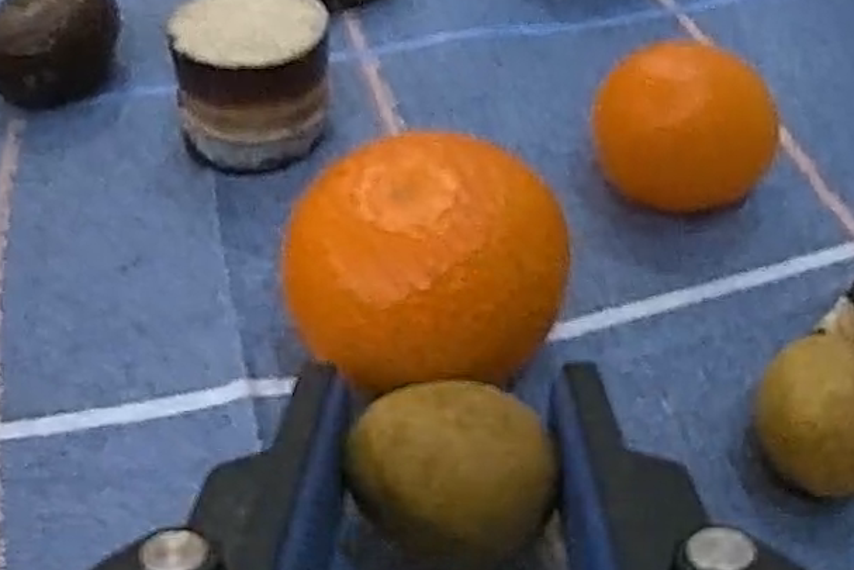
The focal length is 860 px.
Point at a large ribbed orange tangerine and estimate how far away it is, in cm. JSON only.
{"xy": [428, 255], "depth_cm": 12.6}
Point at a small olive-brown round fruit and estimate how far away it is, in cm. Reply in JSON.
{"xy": [452, 465], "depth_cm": 10.1}
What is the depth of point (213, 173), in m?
0.180
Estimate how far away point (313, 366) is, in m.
0.115
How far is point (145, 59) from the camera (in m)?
0.210
